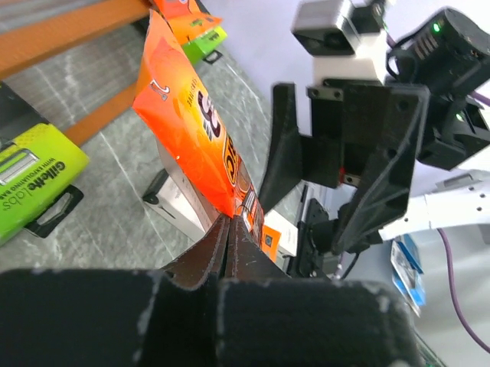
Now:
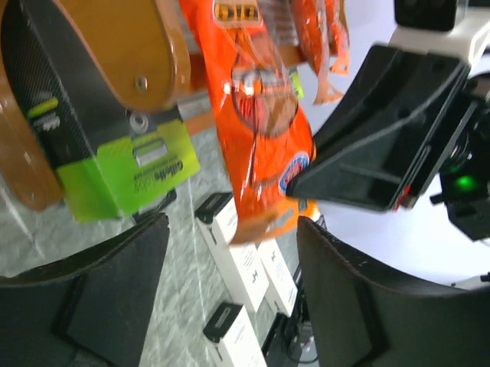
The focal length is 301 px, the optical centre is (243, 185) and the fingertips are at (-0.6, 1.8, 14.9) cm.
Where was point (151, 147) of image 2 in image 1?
[13, 162]
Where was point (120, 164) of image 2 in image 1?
out of view
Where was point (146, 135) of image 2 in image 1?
[2, 153]
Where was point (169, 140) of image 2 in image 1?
[36, 147]
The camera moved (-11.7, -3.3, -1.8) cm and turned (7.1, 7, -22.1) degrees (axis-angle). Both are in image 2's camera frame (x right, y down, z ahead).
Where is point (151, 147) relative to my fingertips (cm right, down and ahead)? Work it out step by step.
Match in image 1: (13, 162)
Lens distortion: small
Corrected for the turn = (13, 162) rotated by (-7.1, -7, 22.1) degrees = (-23, 99)
Parallax in x = -23 - 151 = -174 px
Pixels from centre = -23 - 243 = -266 px
Depth = (focal length × move right - pixels from centre × move ahead) / parallax = (301 × (-11.7) - (-266) × (-1.8)) / (-174) = (-3521.7 - 478.8) / (-174) = -4000.5 / (-174) = 23.0 cm
Right of the camera = (x - centre x) × depth / focal length = (151 - 243) × 23.0 / 301 = -7.0 cm
Down from the camera = (y - centre y) × depth / focal length = (147 - 185) × 23.0 / 301 = -2.9 cm
From the fingertips = (right, down, depth) - fingertips = (-7.0, -2.9, 23.0) - (-0.6, 1.8, 14.9) = (-6.4, -4.7, 8.1) cm
If I closed now, would that point be between the fingertips? no
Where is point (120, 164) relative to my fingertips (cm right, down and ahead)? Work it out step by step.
Match in image 1: out of view, so can't triangulate
Depth by eye ≈ 20.1 cm
Right of the camera = (x - centre x) × depth / focal length = (120 - 243) × 20.1 / 301 = -8.2 cm
Down from the camera = (y - centre y) × depth / focal length = (164 - 185) × 20.1 / 301 = -1.4 cm
From the fingertips = (right, down, depth) - fingertips = (-8.2, -1.4, 20.1) - (-0.6, 1.8, 14.9) = (-7.6, -3.2, 5.2) cm
If I closed now, would that point be between the fingertips? no
